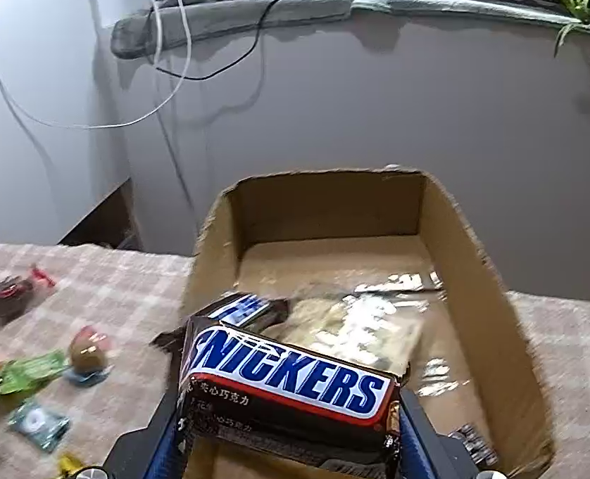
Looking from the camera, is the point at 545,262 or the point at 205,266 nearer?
the point at 205,266

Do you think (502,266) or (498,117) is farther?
(502,266)

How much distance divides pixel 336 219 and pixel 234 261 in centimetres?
9.3

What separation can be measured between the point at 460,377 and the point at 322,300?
9.7cm

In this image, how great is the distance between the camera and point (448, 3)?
512mm

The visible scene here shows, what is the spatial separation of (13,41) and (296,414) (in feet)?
2.194

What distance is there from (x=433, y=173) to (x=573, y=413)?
0.499 m

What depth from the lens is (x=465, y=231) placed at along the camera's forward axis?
10.49 inches

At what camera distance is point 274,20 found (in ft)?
1.945

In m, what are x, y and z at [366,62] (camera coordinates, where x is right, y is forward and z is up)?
(0.105, 0.597, 0.262)

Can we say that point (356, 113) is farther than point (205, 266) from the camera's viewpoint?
Yes

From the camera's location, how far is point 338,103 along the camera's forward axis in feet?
2.118

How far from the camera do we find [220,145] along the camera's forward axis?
0.742 m

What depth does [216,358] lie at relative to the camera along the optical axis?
4.13 inches

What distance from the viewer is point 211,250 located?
28.3 cm

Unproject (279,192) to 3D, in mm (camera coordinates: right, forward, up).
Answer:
(-12, 349, 38)

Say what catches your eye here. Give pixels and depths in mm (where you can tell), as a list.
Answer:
- clear cracker packet (355,328)
- teal sweet (38,423): 224 mm
- checked cloth (115,292): 335 mm
- cardboard box (510,328): 202 mm

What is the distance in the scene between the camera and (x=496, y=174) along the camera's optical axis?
2.058ft
